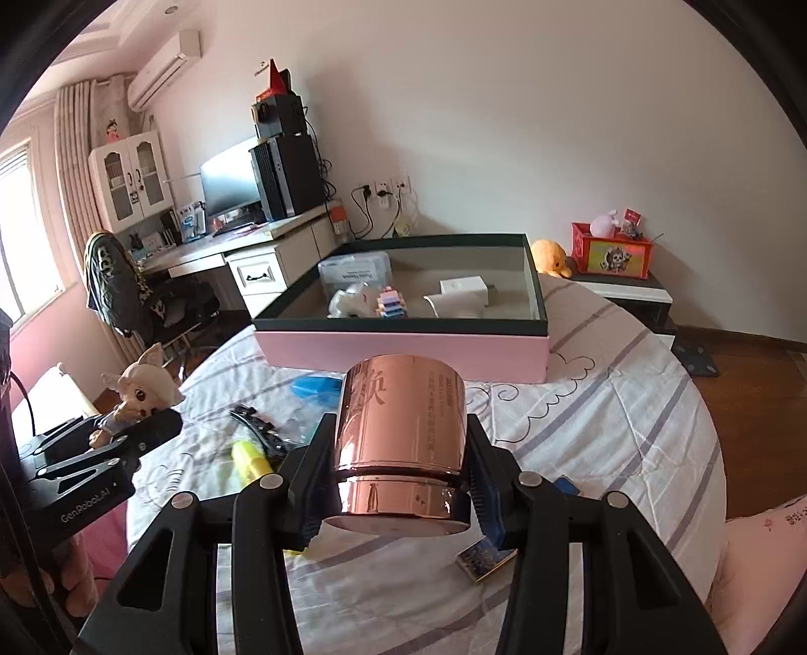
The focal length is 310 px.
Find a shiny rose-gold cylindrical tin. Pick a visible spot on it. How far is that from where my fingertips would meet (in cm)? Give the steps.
Where the fingertips would meet: at (400, 431), depth: about 12.9 cm
Shiny rose-gold cylindrical tin: at (399, 451), depth: about 7.9 cm
Forward = object depth - fingertip depth = 7.9 - 12.9 = -5.0 cm
Right of the fingertips: about -0.1 cm
Down from the fingertips: about -0.8 cm
Distance = sqrt(forward^2 + right^2 + down^2) = sqrt((-5.0)^2 + (-0.1)^2 + (-0.8)^2) = 5.1 cm
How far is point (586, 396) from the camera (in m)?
0.211
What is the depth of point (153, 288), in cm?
135.6
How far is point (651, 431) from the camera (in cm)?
16.5
